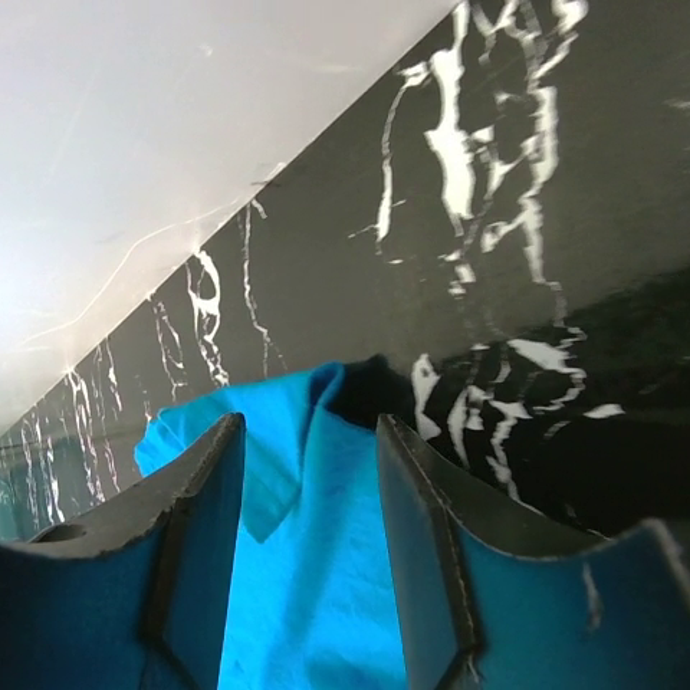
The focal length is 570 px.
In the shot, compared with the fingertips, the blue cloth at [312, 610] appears lower.
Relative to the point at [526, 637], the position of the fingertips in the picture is higher.
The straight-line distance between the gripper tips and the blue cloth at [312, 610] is 3 in.
